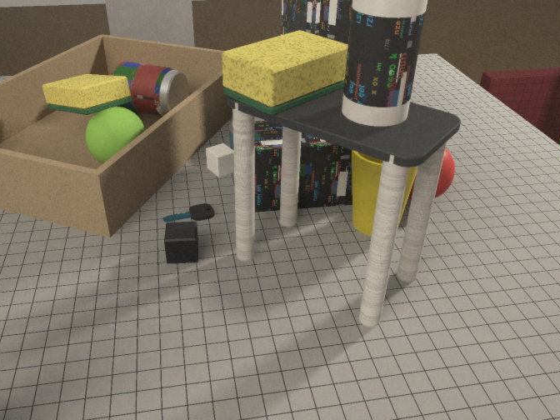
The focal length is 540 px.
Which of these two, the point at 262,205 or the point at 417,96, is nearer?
the point at 262,205

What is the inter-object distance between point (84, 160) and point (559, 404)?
56.8 centimetres

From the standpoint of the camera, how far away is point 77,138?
0.724 metres

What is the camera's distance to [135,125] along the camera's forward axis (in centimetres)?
63.5

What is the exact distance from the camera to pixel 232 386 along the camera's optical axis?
1.332ft

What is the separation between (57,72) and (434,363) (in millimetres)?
657

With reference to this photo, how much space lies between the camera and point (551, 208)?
618mm

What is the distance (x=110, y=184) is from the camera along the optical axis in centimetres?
53.2

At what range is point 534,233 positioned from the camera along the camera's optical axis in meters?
0.578

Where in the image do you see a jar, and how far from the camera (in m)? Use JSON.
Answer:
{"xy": [152, 87], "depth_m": 0.743}

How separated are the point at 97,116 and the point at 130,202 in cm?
12.6

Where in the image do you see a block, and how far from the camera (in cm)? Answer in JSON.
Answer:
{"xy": [220, 160], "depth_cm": 64.3}

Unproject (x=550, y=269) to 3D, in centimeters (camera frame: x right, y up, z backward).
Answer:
(26.1, -5.8, -53.0)

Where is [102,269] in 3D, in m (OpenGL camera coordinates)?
(-0.170, -0.057, -0.511)

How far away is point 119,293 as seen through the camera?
484mm

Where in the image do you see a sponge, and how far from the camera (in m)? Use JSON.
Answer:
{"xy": [284, 71], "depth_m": 0.402}

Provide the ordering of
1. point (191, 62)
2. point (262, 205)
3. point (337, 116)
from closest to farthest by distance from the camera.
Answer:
point (337, 116) → point (262, 205) → point (191, 62)

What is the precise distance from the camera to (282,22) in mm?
731

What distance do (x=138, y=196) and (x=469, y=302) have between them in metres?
0.354
